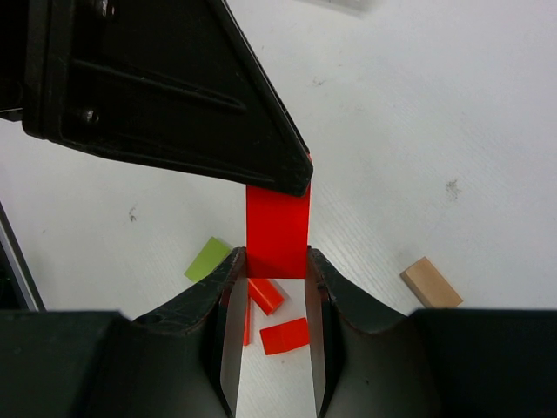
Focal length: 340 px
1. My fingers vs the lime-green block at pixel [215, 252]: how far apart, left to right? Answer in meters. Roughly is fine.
0.06 meters to the left.
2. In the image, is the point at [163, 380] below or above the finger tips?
Below.
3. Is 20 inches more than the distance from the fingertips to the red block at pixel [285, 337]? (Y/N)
Y.
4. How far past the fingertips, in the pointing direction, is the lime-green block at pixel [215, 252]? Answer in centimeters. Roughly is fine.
~12 centimeters.
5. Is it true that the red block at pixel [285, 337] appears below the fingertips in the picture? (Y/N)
Y.
